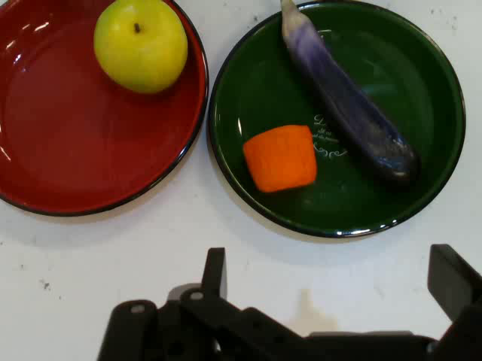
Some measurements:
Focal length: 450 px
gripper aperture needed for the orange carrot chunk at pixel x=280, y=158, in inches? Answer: 2.3
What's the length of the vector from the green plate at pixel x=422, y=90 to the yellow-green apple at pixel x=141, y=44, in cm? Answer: 26.3
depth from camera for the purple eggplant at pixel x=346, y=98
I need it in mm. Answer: 405
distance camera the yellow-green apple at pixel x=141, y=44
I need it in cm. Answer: 39.7
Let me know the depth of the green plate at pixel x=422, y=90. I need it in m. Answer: 0.435
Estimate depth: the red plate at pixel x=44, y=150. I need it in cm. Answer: 45.1
